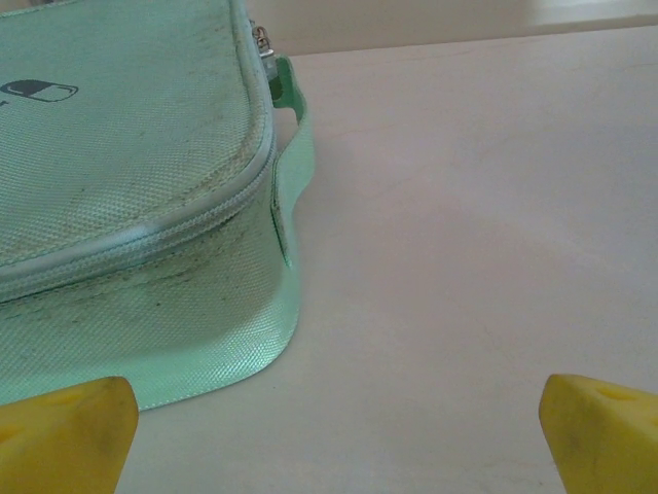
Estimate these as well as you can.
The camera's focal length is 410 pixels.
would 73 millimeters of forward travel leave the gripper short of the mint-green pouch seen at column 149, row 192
No.
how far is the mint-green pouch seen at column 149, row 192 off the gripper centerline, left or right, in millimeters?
56 millimeters to the left.
